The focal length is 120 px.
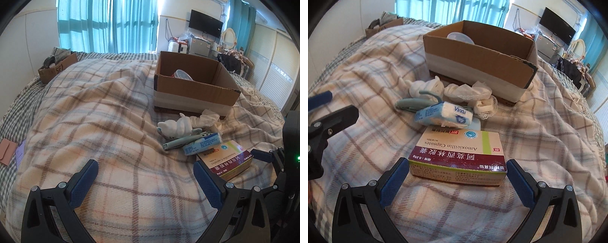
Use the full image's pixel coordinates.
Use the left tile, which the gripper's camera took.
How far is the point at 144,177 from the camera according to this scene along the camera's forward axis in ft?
0.448

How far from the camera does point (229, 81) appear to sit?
251 millimetres

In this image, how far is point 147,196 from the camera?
0.109 meters

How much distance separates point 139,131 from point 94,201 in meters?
0.135

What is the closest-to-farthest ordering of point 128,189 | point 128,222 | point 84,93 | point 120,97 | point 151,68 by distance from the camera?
point 128,222 → point 128,189 → point 84,93 → point 120,97 → point 151,68

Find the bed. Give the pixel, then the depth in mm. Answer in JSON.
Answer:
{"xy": [105, 120], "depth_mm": 182}

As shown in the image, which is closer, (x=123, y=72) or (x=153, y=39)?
(x=123, y=72)

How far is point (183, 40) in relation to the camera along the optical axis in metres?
1.558

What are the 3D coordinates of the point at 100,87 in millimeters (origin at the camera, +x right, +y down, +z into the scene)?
(-106, -96, 249)

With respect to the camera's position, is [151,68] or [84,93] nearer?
[84,93]

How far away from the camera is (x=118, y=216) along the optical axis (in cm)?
7.9

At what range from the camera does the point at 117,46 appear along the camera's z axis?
1905 mm

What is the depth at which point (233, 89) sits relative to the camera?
201 mm

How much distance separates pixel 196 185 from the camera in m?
0.156

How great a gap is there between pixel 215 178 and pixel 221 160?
0.127 m

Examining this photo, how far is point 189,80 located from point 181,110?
9.0cm

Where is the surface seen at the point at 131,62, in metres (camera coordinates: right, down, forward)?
(-0.067, -0.308, 0.475)

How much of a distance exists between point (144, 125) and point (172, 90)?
0.329 feet
